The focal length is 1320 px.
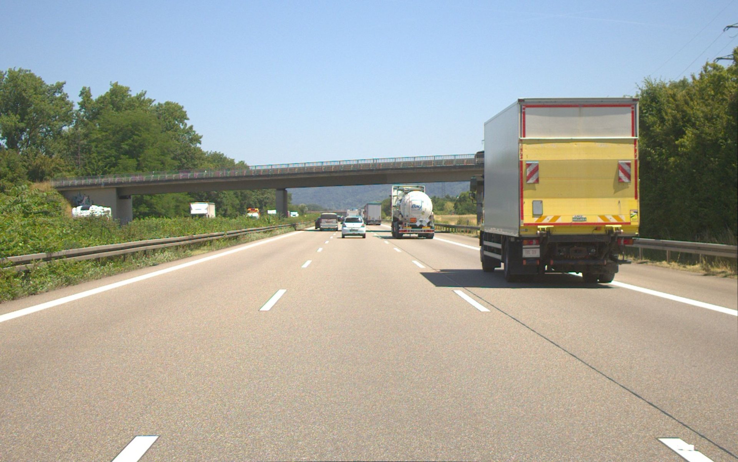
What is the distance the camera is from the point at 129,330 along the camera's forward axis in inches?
667

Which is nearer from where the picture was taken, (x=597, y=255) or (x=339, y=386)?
(x=339, y=386)

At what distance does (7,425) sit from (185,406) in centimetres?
148

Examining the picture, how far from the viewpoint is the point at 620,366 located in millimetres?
13305

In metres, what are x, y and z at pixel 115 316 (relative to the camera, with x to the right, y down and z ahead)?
(-3.64, 1.30, 19.09)

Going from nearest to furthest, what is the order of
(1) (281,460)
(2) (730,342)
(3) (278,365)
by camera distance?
(1) (281,460), (3) (278,365), (2) (730,342)

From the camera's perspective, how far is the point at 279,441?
8.84 meters

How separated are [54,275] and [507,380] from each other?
15688mm

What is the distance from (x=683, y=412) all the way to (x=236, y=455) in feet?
12.3

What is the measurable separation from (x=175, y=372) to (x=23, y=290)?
11.3 m

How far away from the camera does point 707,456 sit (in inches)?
327

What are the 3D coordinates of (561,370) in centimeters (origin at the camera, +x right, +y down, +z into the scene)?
(191, 140, 1293)

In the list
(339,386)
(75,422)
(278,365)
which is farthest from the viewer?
(278,365)

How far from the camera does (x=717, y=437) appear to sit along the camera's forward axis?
9061mm

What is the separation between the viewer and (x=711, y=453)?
8.47m

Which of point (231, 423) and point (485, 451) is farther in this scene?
point (231, 423)

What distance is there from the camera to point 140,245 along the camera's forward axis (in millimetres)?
38684

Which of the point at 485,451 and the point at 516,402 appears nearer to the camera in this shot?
the point at 485,451

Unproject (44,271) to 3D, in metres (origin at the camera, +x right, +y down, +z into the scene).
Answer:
(-6.06, 0.84, 24.72)

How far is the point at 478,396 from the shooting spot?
11.1 m

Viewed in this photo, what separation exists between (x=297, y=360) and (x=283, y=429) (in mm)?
4326

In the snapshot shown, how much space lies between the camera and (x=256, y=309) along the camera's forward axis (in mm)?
20607

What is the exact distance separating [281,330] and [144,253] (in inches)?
978
